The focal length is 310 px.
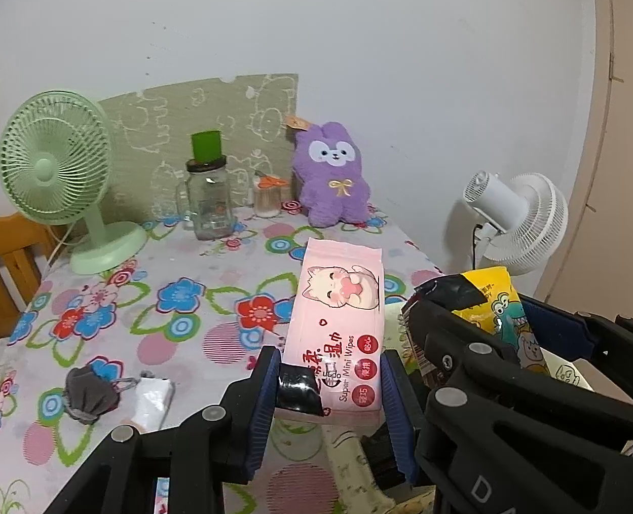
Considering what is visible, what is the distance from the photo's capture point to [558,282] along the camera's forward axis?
0.999 metres

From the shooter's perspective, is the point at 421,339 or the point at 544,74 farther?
the point at 544,74

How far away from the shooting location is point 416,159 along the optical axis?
721 millimetres

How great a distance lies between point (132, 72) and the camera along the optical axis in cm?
45.1

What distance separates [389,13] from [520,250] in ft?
2.025

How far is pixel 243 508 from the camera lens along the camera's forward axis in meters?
0.181

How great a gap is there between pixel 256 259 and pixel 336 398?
1.284 feet

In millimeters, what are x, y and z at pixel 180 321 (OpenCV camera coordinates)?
(-172, 79, 363)

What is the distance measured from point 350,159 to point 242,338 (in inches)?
15.53

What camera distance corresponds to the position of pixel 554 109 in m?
0.724

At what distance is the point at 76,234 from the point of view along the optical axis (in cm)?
56.5

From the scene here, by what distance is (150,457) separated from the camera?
60 millimetres

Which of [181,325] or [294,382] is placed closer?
[294,382]

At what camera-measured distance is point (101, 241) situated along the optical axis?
483mm

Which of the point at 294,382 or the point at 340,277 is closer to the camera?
the point at 294,382

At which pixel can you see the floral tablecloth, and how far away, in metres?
(202,306), 0.388 metres

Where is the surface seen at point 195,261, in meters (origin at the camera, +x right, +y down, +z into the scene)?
(-0.195, 0.006, 0.476)

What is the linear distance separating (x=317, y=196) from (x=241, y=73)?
29.4 centimetres
